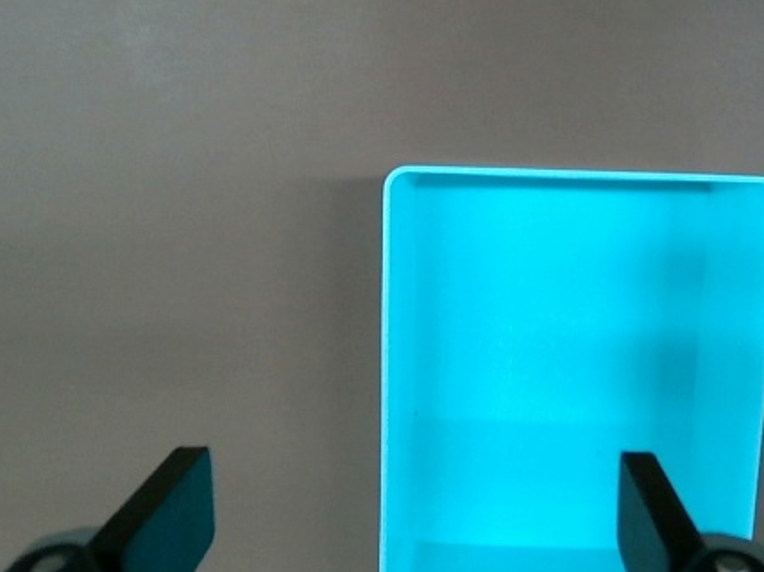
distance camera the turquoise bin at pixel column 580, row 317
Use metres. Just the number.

0.525

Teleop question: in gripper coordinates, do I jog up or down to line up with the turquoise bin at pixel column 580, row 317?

down

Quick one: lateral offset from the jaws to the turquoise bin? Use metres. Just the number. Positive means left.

-0.100

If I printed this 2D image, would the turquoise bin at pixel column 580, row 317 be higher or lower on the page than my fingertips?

higher

